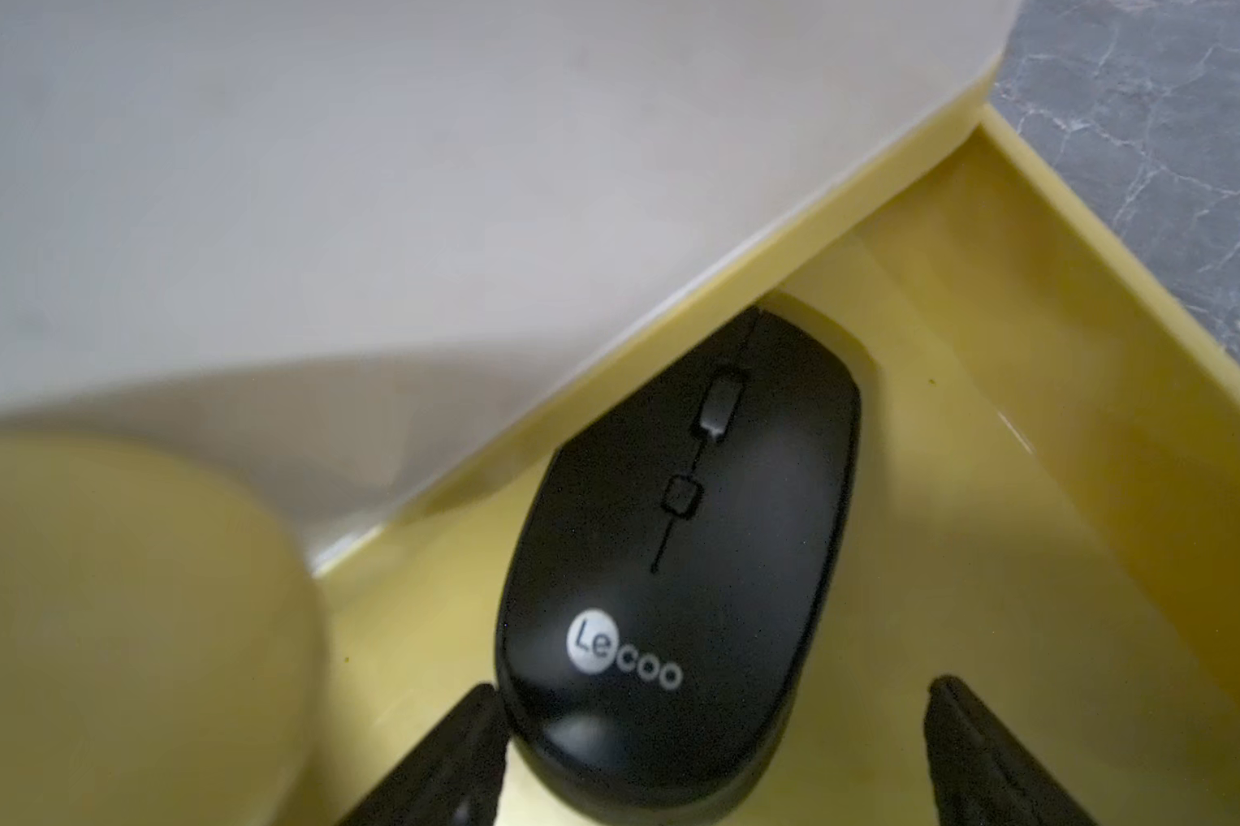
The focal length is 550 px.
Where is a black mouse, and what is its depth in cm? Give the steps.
Pixel: (684, 526)
Opposite edges: (527, 517), (820, 609)
Span in pixels = √((820 - 527)² + (609 - 517)²) = 307 px
Actual span ≈ 5.5 cm
Distance from the camera = focal length · actual span / span in pixels = 550 · 5.5 / 307 = 9.9 cm
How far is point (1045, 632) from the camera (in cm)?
11.1
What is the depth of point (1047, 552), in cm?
11.5
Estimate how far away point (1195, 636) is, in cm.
10.3
